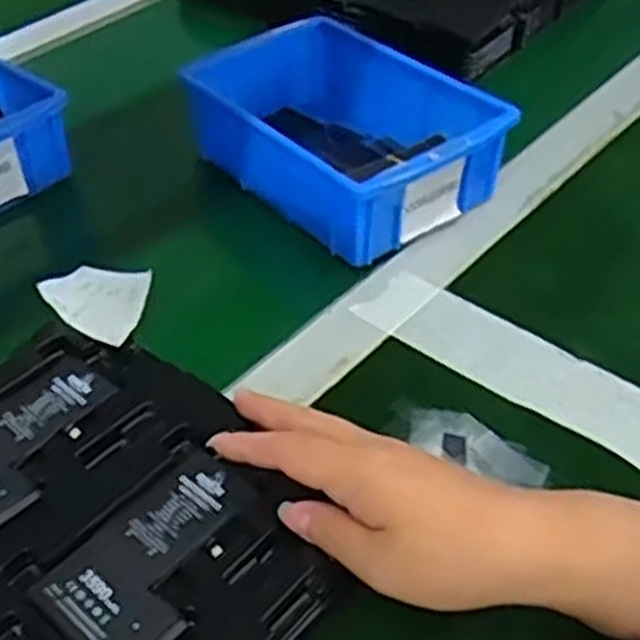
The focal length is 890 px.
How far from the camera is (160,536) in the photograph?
38.0cm

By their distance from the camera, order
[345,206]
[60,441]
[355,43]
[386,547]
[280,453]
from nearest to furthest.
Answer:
[386,547] < [280,453] < [60,441] < [345,206] < [355,43]

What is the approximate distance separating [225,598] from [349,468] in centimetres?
7.5

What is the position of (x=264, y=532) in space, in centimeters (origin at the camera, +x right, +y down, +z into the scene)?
(-2.4, 9.2, 37.8)

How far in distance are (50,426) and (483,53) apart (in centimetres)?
48.4

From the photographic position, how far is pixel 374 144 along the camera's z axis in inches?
24.37

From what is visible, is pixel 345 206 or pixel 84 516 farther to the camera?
pixel 345 206

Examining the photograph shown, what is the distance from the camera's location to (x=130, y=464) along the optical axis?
0.41 meters

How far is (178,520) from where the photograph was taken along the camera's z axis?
0.39 meters

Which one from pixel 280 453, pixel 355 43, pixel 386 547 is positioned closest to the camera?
pixel 386 547

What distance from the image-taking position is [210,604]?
13.95 inches

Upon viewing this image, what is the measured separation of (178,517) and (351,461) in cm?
8.9

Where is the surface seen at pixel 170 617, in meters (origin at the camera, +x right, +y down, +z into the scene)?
(-0.061, 0.120, 0.351)

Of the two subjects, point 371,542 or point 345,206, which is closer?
point 371,542

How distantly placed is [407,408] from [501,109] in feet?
0.70

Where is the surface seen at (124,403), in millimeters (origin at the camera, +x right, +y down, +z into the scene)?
(-97, 42, 434)

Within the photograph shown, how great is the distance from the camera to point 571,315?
532mm

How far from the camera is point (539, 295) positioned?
0.54 m

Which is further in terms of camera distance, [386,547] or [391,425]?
[391,425]

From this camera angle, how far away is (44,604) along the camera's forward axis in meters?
0.35

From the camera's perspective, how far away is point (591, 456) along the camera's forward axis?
1.461ft
